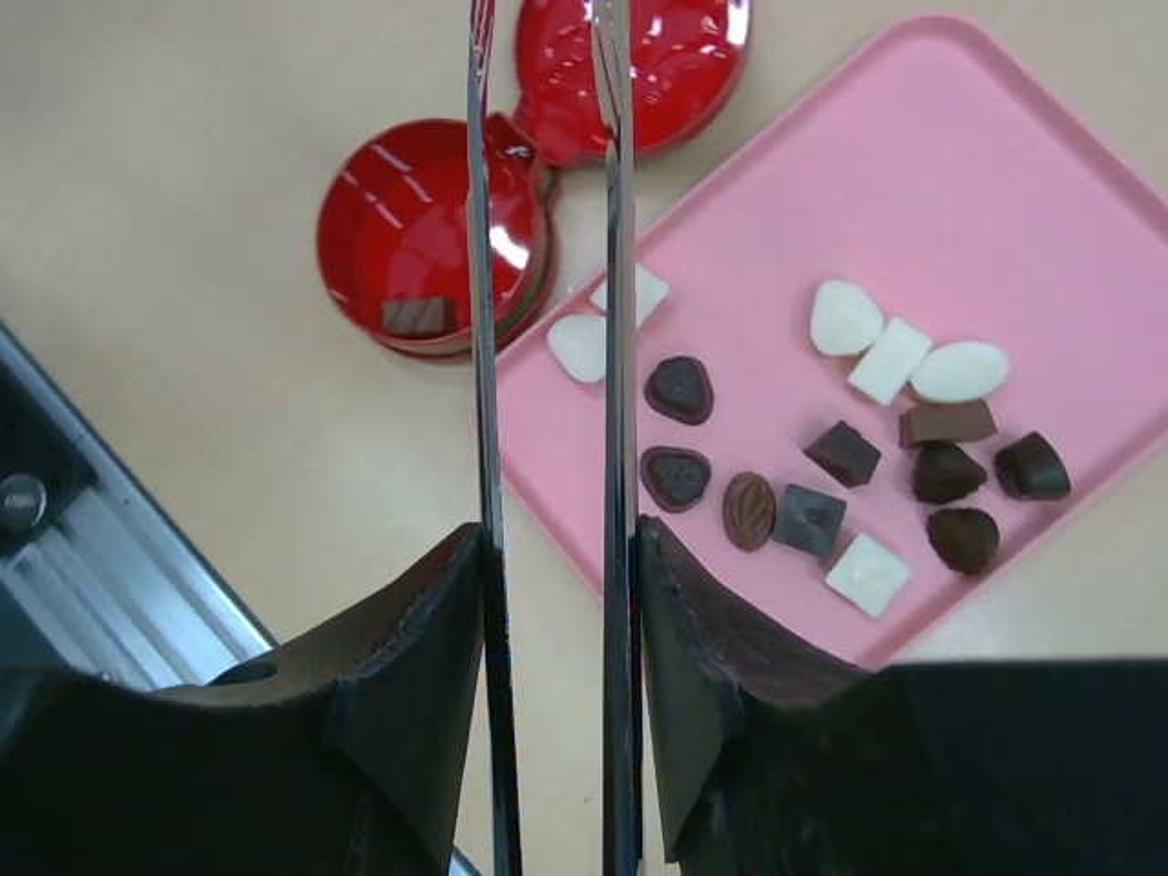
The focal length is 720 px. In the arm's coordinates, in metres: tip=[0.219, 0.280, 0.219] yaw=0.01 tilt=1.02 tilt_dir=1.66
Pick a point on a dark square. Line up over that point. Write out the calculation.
Dark square: at (809, 524)
Where the gripper would land: (636, 543)
Offset right in the image ≈ 0.076 m
Offset up in the image ≈ 0.006 m
Image right, in the arm's axes = (cos(yaw), sin(yaw)) = (cos(0.01), sin(0.01)) = (1.000, 0.010)
Image up, in the arm's axes = (-sin(yaw), cos(yaw)) = (-0.010, 1.000)
Move = offset right × image right + offset up × image up = 0.076 × (1.000, 0.010) + 0.006 × (-0.010, 1.000) = (0.076, 0.007) m
Goal = tip + move = (0.219, 0.280) + (0.076, 0.007) = (0.295, 0.287) m
Length of the move = √(0.076² + 0.007²) = 0.076 m
Lined up to begin with (within 0.02 m)? 0.076 ≥ 0.02, so no
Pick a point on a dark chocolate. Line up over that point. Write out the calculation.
Dark chocolate: at (1032, 473)
Where the gripper would land: (636, 543)
Offset right in the image ≈ 0.164 m
Offset up in the image ≈ 0.024 m
Image right, in the arm's axes = (cos(yaw), sin(yaw)) = (cos(0.01), sin(0.01)) = (1.000, 0.010)
Image up, in the arm's axes = (-sin(yaw), cos(yaw)) = (-0.010, 1.000)
Move = offset right × image right + offset up × image up = 0.164 × (1.000, 0.010) + 0.024 × (-0.010, 1.000) = (0.164, 0.026) m
Goal = tip + move = (0.219, 0.280) + (0.164, 0.026) = (0.383, 0.306) m
Length of the move = √(0.164² + 0.026²) = 0.166 m
Lined up to begin with (within 0.02 m)? 0.166 ≥ 0.02, so no
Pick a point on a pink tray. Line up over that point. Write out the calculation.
Pink tray: at (926, 177)
Where the gripper would land: (636, 543)
Offset right in the image ≈ 0.141 m
Offset up in the image ≈ 0.167 m
Image right, in the arm's axes = (cos(yaw), sin(yaw)) = (cos(0.01), sin(0.01)) = (1.000, 0.010)
Image up, in the arm's axes = (-sin(yaw), cos(yaw)) = (-0.010, 1.000)
Move = offset right × image right + offset up × image up = 0.141 × (1.000, 0.010) + 0.167 × (-0.010, 1.000) = (0.139, 0.168) m
Goal = tip + move = (0.219, 0.280) + (0.139, 0.168) = (0.358, 0.448) m
Length of the move = √(0.139² + 0.168²) = 0.218 m
Lined up to begin with (within 0.02 m)? 0.218 ≥ 0.02, so no
